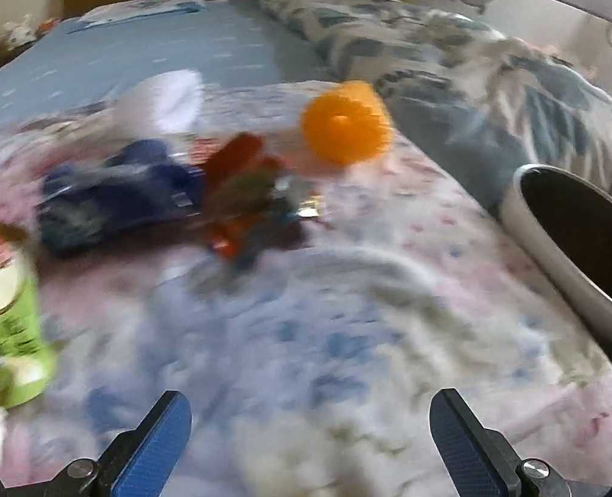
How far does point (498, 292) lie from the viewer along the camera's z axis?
200 millimetres

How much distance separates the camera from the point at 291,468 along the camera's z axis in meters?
0.124

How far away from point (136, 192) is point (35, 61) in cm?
133.1

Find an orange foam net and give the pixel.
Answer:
(346, 122)

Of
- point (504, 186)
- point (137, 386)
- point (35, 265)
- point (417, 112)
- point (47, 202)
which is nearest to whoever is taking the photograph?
point (137, 386)

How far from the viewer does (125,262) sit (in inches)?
7.75

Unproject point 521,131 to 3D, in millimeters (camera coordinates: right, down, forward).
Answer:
(256, -148, 380)

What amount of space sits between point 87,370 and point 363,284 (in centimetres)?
14.7

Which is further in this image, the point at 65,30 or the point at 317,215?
the point at 65,30

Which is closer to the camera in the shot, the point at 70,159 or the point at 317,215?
the point at 317,215

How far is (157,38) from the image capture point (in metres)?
1.008

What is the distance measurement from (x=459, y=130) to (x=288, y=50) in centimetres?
67.7

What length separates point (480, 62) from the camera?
540 millimetres

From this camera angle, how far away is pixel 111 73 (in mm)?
732

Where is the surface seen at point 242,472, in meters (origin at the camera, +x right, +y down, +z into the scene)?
(-0.025, 0.084, 0.121)

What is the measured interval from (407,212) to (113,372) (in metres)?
0.203

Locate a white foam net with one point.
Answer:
(161,99)

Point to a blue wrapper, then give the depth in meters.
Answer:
(113, 195), 0.176 meters

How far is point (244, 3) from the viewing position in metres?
1.596

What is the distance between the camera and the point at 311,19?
38.40 inches
